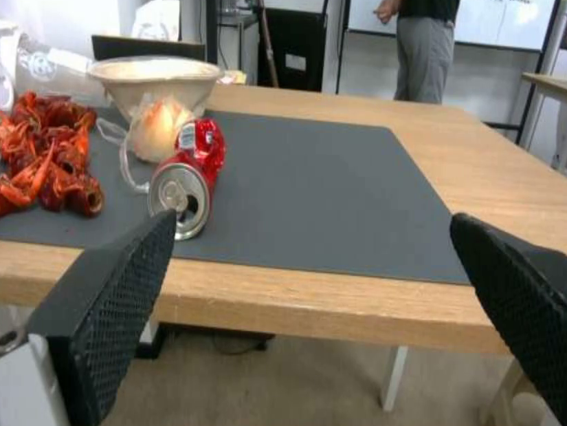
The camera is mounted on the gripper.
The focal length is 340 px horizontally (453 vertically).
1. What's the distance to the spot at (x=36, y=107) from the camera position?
46.1cm.
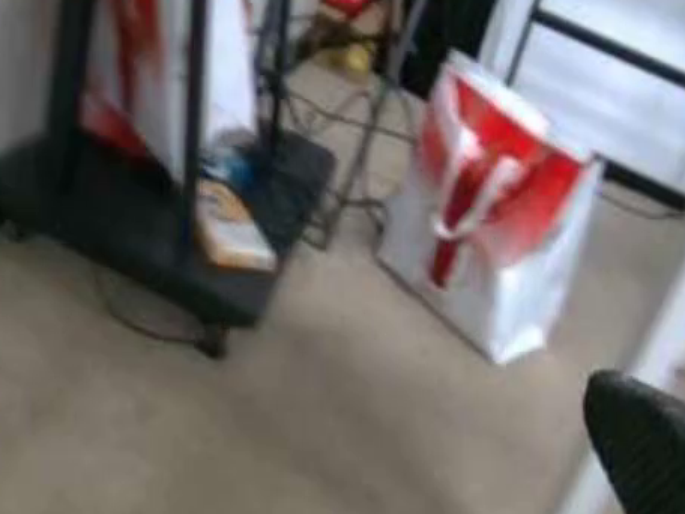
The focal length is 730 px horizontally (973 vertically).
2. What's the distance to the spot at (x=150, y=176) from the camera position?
113.7cm.
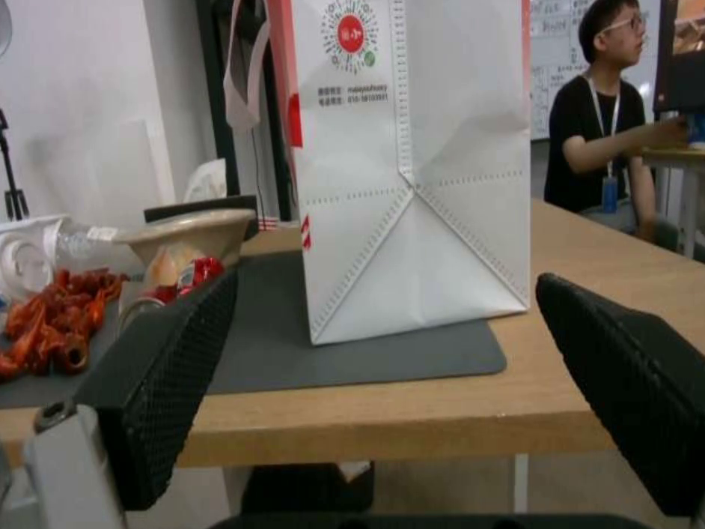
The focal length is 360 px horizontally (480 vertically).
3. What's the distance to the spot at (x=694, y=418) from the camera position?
6.7cm.
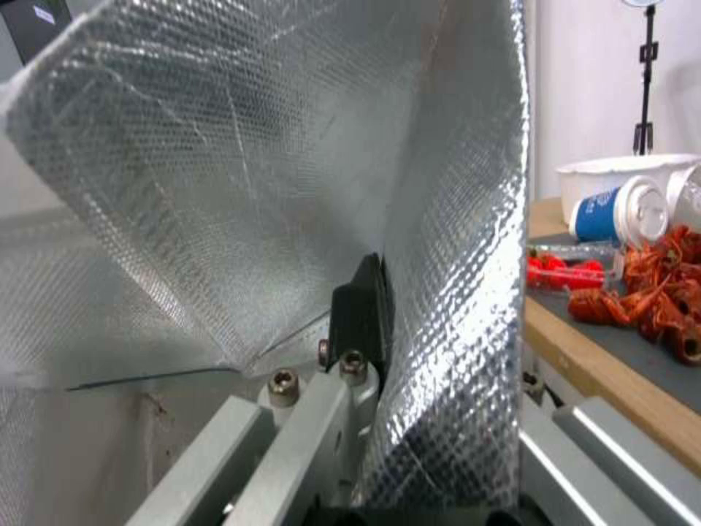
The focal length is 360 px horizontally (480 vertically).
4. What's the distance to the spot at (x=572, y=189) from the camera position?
69.0cm.
